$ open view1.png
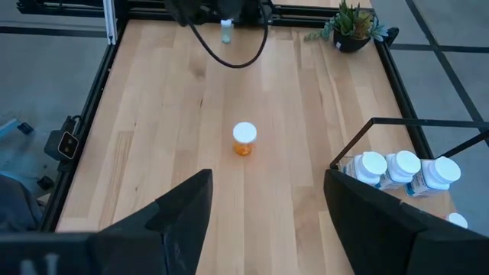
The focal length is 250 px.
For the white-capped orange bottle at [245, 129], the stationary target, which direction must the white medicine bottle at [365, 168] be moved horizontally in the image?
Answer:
left
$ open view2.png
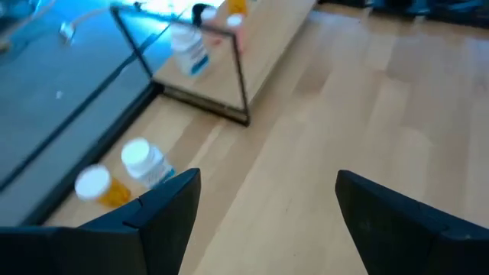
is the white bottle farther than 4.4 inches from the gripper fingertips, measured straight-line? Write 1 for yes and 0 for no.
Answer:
1
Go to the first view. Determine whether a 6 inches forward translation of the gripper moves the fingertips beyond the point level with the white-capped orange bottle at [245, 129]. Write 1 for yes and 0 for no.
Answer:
0
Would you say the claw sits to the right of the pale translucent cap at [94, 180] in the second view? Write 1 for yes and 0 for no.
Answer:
1
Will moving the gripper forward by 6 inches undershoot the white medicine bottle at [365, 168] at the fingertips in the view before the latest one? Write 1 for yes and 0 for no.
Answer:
1
